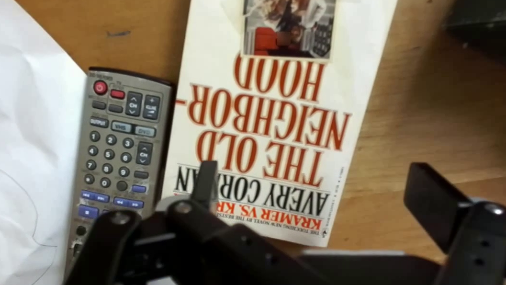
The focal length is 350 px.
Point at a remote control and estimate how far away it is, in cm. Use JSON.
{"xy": [128, 108], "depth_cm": 20.7}
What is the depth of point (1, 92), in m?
0.218
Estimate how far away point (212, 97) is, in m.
0.198
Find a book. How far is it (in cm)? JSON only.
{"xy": [290, 18], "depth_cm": 18.7}
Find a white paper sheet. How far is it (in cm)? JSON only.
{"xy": [11, 80], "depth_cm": 21.6}
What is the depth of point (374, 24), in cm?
18.6
